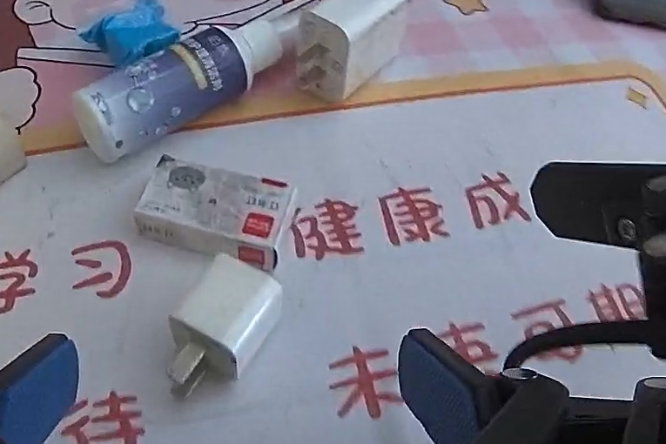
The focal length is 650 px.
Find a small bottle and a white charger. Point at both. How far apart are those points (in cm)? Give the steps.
Small bottle: at (199, 73), depth ~ 26.6 cm
White charger: at (350, 34), depth ~ 26.1 cm
Offset across the image ~ 6.4 cm
Depth offset = 26.6 - 26.1 = 0.5 cm
Total distance = sqrt(offset across the image**2 + depth offset**2) = sqrt(6.4**2 + 0.5**2) = 6.4 cm
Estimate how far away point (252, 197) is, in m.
0.24
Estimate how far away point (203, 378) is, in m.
0.21
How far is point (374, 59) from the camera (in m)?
0.29
